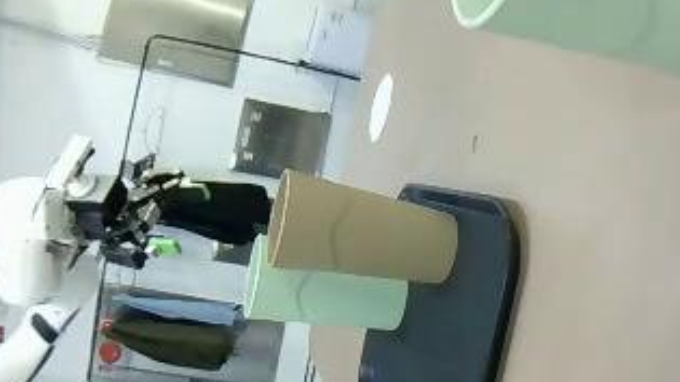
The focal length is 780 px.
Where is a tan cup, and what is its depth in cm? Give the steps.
Position in the image: (329, 225)
Edge pixels: (355, 272), (373, 192)
Apparent size = √((373 − 355)² + (272 − 192)²) = 82 px
Real size ≈ 7.0 cm
Distance from the camera = focal length × real size / apparent size = 780 × 7.0 / 82 = 66.6 cm
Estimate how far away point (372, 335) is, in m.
0.89
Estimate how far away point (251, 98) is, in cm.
433.5
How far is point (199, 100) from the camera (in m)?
4.25
